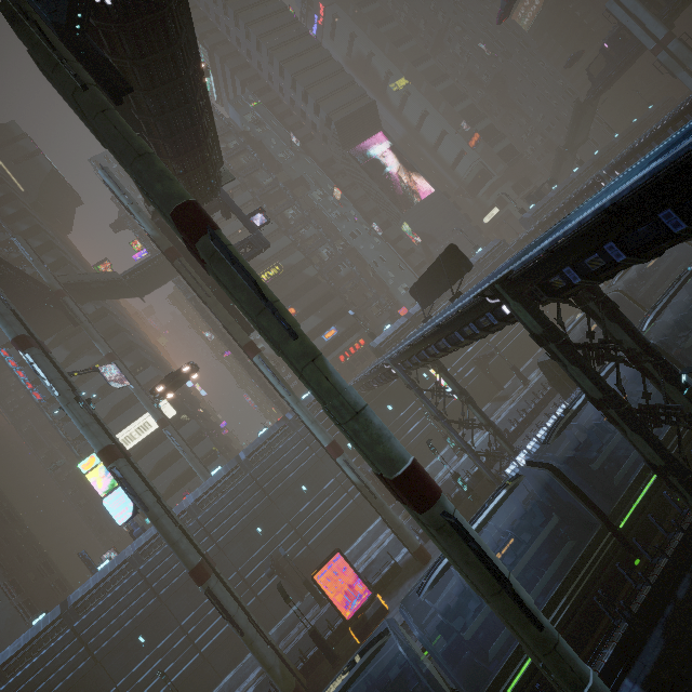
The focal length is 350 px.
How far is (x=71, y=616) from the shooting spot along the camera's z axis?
95.9ft

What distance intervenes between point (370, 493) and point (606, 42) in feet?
211

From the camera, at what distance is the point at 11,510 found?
159 ft

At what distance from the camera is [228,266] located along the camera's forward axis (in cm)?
904

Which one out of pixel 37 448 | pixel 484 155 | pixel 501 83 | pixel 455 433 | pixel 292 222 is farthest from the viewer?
pixel 501 83

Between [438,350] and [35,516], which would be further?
[35,516]

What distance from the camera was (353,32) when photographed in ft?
252

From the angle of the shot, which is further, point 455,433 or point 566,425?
point 455,433

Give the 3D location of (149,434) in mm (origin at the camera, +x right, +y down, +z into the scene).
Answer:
(-24460, 10983, 43125)

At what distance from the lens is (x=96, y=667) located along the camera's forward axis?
28578mm

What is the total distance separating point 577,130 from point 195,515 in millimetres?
75132

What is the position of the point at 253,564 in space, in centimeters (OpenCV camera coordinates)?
(-857, 2029, 3206)

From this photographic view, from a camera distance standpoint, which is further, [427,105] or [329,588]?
[427,105]

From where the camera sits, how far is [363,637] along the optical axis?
21031mm

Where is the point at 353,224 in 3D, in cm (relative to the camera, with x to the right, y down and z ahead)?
(116, -2005, 5703)

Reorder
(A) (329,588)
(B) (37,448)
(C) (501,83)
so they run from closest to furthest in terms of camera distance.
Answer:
(A) (329,588) < (B) (37,448) < (C) (501,83)

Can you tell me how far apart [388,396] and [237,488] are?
17913mm

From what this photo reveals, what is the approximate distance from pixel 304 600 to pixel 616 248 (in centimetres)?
3582

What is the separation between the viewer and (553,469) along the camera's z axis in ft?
47.6

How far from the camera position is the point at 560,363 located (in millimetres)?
12570

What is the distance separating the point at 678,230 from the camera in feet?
24.1

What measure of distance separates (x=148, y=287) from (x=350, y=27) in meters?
75.7

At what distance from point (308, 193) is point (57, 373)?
45555mm
